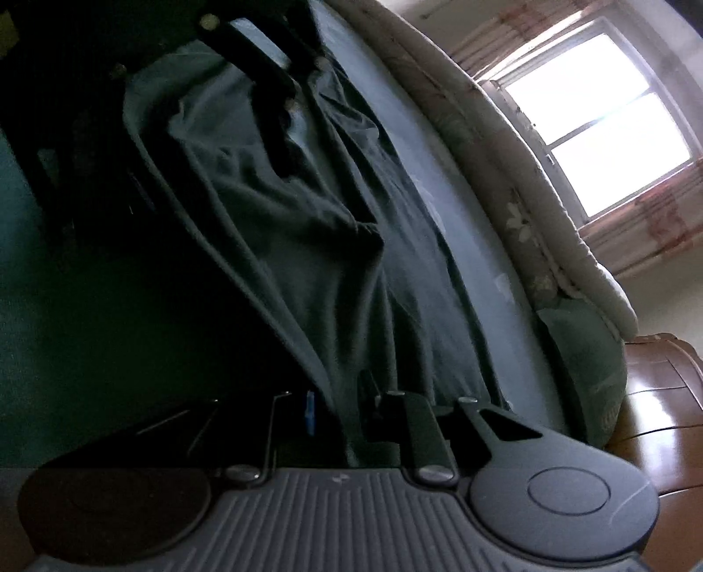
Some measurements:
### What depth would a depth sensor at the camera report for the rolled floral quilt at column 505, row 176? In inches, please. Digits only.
32.7

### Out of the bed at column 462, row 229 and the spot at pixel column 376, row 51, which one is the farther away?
spot at pixel column 376, row 51

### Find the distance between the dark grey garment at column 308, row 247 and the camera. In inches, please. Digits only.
8.7

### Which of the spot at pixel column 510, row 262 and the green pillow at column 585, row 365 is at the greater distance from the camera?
spot at pixel column 510, row 262

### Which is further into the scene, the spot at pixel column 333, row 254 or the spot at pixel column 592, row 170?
spot at pixel column 592, row 170

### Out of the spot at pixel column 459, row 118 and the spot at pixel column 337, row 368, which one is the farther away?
spot at pixel column 459, row 118

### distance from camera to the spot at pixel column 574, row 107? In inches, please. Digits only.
71.0

